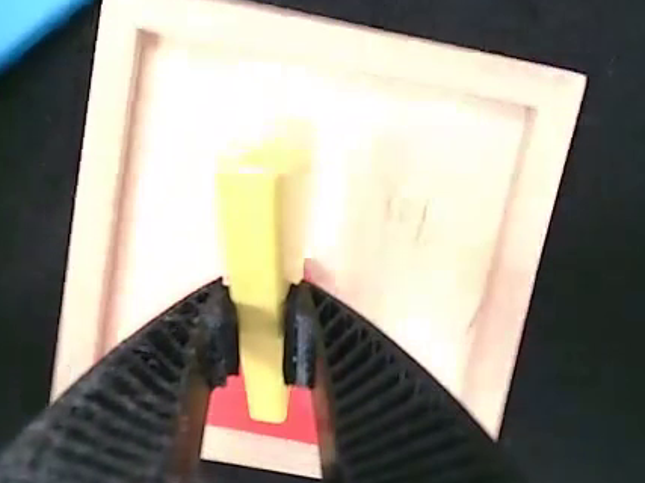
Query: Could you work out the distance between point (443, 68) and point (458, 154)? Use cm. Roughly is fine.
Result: ~2 cm
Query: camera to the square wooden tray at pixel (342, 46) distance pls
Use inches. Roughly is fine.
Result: ~7 in
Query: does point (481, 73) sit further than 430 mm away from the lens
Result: no
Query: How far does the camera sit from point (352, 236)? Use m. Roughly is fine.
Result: ~0.19 m
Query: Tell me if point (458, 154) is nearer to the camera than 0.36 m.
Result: yes
